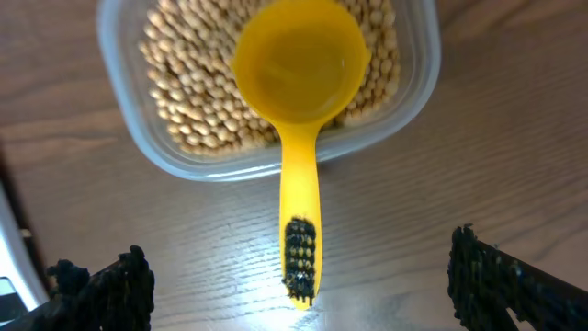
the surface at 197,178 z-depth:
15.9 cm
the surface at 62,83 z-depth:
22.1 cm
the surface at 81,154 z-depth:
22.9 cm
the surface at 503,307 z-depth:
6.5 cm
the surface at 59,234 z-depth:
24.0 cm
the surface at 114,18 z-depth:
14.5 cm
